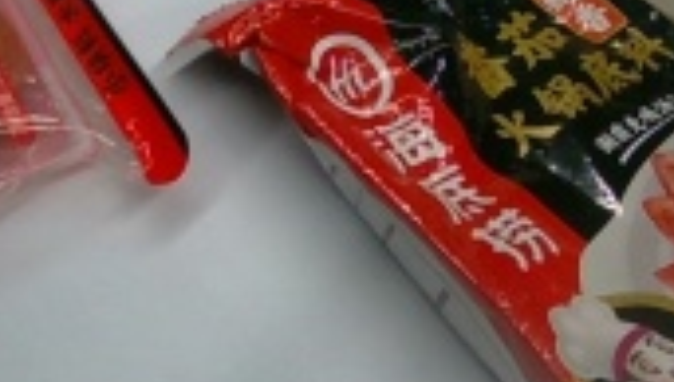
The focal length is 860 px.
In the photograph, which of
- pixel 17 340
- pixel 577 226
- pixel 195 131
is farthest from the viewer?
pixel 195 131

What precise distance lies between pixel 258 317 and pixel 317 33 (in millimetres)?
80

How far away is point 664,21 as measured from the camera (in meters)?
0.286

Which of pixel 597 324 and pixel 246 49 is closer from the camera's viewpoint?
pixel 597 324

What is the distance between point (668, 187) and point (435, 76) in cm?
7.0

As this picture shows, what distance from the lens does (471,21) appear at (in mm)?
274

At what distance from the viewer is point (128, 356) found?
20.3cm

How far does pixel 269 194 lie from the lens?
239mm

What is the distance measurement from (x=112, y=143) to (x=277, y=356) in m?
0.070

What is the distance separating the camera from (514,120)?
0.252 meters

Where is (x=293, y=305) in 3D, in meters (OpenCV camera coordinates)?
(-0.011, 0.029, 0.222)

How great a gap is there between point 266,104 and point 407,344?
0.083 metres

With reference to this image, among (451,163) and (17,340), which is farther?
(451,163)

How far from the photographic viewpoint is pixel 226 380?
0.674ft

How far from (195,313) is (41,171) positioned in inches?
2.10

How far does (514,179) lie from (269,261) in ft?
0.227

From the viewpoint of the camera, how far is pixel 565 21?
11.22 inches

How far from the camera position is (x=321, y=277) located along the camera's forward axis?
228 mm

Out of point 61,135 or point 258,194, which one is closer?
point 61,135

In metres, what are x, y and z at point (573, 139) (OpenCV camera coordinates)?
(0.067, -0.015, 0.247)

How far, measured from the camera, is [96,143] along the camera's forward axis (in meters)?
0.221

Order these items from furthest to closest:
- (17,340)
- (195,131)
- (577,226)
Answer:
(195,131) → (577,226) → (17,340)

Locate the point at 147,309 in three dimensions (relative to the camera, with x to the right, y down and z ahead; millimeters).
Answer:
(-46, 28, 211)
